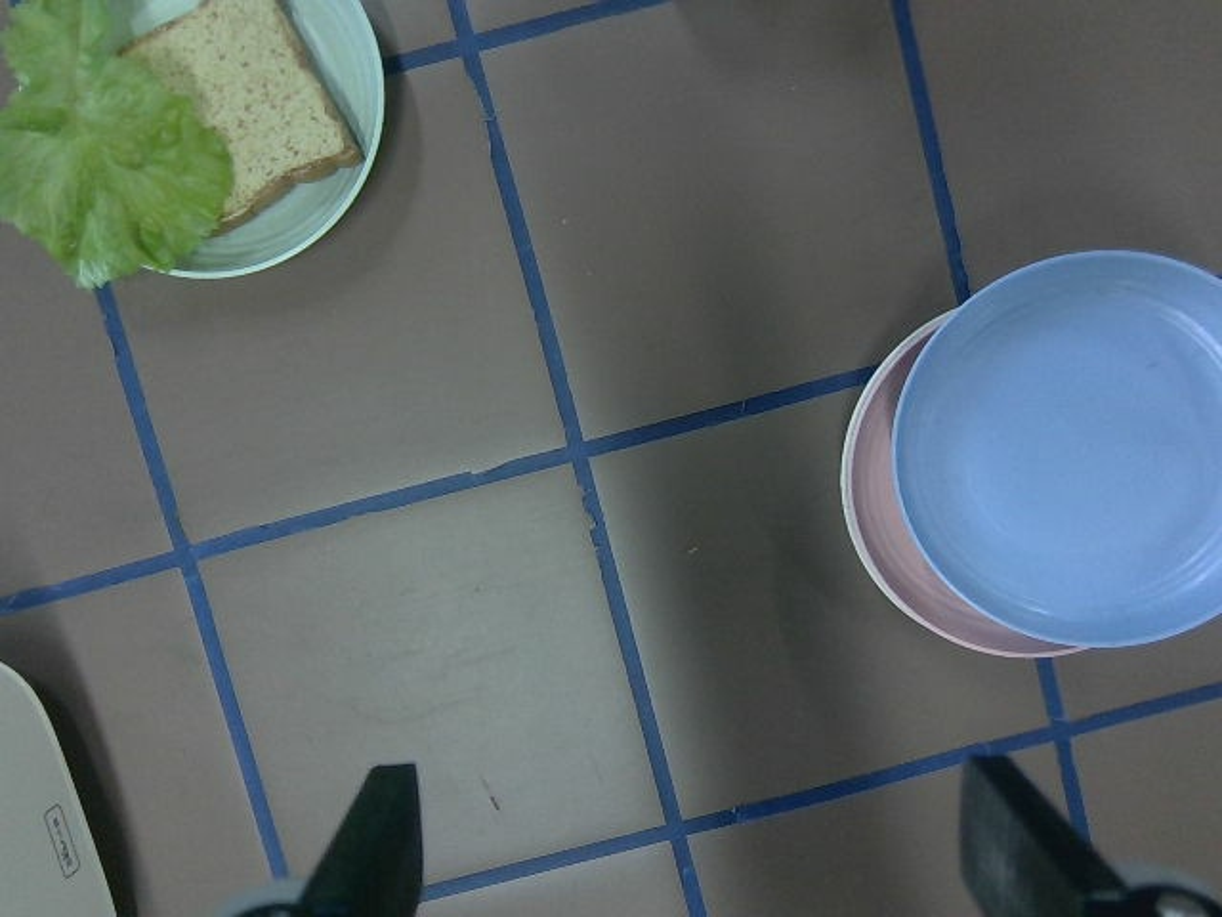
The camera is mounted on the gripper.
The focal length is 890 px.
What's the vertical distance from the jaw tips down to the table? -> The fingertips are 0.369 metres off the table.
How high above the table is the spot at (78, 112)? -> The spot at (78, 112) is 0.040 metres above the table.
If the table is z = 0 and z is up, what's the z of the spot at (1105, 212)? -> Measured up from the table, the spot at (1105, 212) is at 0.000 metres.
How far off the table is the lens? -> The camera is 0.524 metres above the table.
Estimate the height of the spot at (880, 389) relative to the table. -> The spot at (880, 389) is 0.028 metres above the table.
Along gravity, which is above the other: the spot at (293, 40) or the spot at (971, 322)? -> Of the spot at (293, 40) and the spot at (971, 322), the spot at (971, 322) is higher.
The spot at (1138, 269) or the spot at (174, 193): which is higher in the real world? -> The one that's higher is the spot at (1138, 269).
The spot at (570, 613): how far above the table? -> Relative to the table, the height of the spot at (570, 613) is 0.000 metres.
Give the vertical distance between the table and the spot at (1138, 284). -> The spot at (1138, 284) is 0.056 metres above the table.
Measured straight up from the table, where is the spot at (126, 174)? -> Measured up from the table, the spot at (126, 174) is at 0.036 metres.
